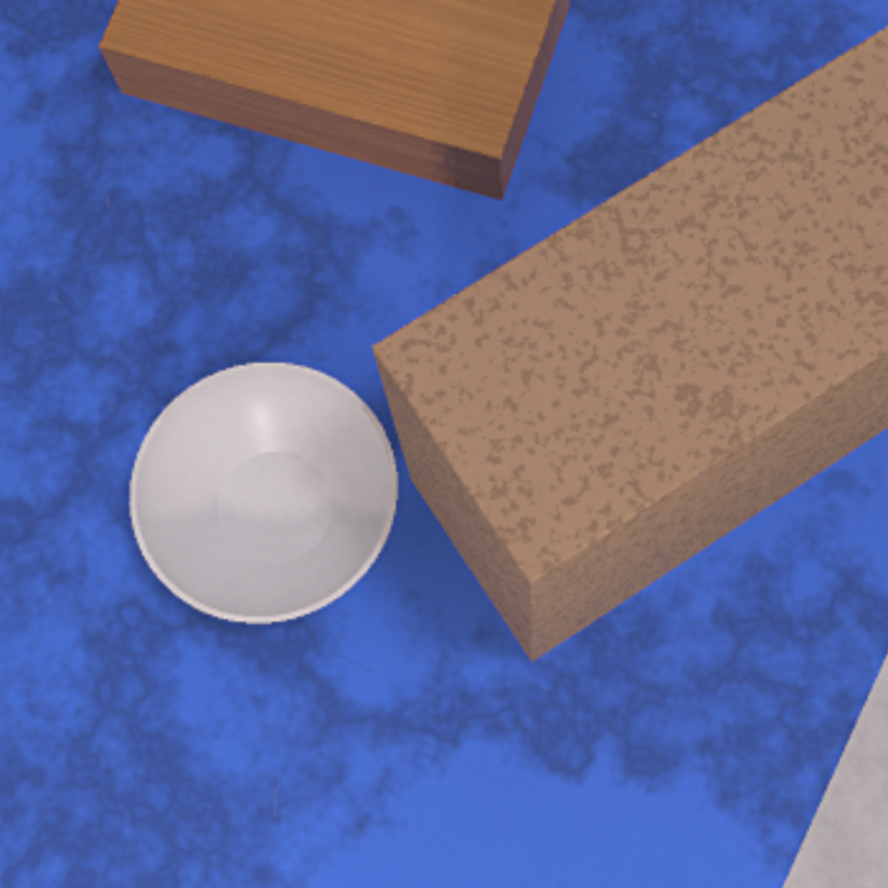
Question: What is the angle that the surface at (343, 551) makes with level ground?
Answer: 41 deg

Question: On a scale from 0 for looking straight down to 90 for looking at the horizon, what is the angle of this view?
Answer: 16 deg

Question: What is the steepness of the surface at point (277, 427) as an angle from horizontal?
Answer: 37 deg

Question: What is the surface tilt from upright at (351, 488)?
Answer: 52 deg

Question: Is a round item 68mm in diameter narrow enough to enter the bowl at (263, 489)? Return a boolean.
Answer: True

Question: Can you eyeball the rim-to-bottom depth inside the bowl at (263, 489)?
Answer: 34mm

